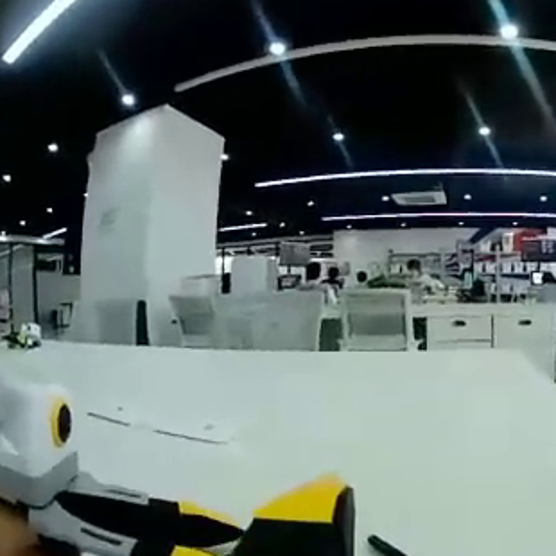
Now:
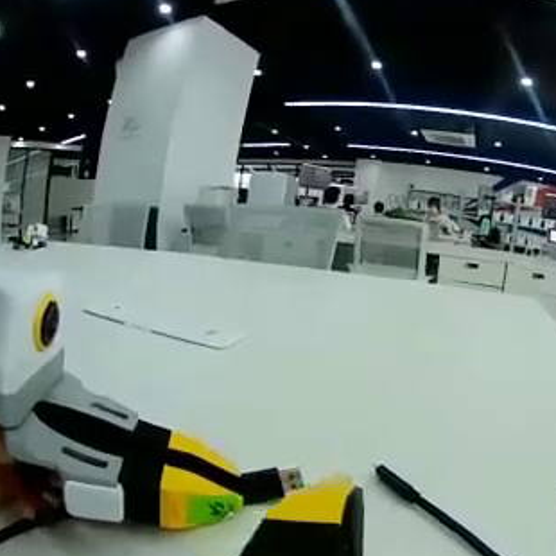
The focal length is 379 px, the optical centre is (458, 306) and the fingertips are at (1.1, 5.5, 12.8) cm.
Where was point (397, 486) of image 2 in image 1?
[387, 552]
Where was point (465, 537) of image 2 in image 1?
out of view
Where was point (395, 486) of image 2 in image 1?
[386, 552]
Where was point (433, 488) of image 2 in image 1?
[423, 553]
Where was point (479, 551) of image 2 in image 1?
out of view
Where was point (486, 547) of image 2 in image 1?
out of view
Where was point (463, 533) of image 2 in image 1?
out of view
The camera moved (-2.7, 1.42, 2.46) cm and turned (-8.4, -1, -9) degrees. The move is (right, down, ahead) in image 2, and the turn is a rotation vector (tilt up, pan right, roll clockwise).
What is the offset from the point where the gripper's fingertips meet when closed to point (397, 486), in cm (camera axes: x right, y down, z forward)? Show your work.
Same point in image 1: (387, 552)
Lens distortion: too large to triangulate
Depth ≈ 19.9 cm
Right of the camera ≈ -3.5 cm
Down from the camera ≈ 10.4 cm
From the fingertips = (right, down, depth) − fingertips = (-3.5, 10.4, 19.9) − (1.1, 5.5, 12.8) = (-4.6, 4.9, 7.1) cm
Is that point where the fingertips would close? no
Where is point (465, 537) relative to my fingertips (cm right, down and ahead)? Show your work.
Same point in image 1: out of view, so can't triangulate
Depth ≈ 16.9 cm
Right of the camera ≈ 0.3 cm
Down from the camera ≈ 11.9 cm
From the fingertips = (right, down, depth) − fingertips = (0.3, 11.9, 16.9) − (1.1, 5.5, 12.8) = (-0.8, 6.4, 4.1) cm
Is that point where the fingertips would close? no
